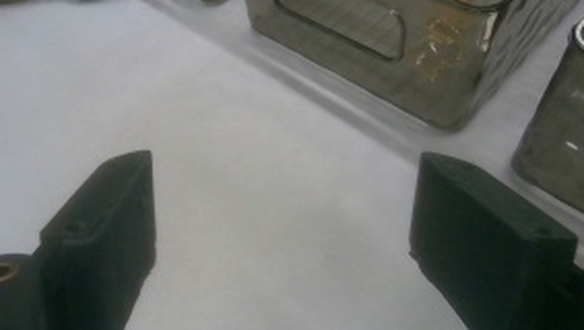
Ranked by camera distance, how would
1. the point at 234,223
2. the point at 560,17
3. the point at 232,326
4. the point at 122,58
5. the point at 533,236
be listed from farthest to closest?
the point at 122,58, the point at 560,17, the point at 234,223, the point at 232,326, the point at 533,236

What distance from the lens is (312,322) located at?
0.188m

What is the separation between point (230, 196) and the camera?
8.86 inches

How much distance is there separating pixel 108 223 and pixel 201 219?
0.505 feet

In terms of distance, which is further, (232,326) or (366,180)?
(366,180)

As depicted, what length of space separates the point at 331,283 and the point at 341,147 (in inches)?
2.82

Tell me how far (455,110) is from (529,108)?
0.149ft

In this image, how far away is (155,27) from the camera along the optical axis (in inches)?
12.14

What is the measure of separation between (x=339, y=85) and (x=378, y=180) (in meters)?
0.066

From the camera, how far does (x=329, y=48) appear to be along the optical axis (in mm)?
247

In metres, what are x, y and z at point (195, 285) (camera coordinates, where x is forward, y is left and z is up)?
(0.201, 0.044, -0.054)

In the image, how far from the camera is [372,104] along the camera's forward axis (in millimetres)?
249

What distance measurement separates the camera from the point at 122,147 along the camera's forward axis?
249mm

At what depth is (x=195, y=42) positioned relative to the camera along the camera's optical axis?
0.964ft

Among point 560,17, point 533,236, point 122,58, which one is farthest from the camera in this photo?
point 122,58

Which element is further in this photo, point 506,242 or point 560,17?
point 560,17

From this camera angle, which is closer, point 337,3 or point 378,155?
point 378,155

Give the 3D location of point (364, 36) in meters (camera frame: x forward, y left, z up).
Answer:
(0.275, -0.043, 0.078)

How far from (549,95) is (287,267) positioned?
123 millimetres

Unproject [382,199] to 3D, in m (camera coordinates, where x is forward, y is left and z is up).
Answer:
(0.217, -0.042, -0.016)

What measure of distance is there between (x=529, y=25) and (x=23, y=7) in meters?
0.358

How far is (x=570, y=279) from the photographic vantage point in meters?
0.073

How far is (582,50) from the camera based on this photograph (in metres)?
0.153
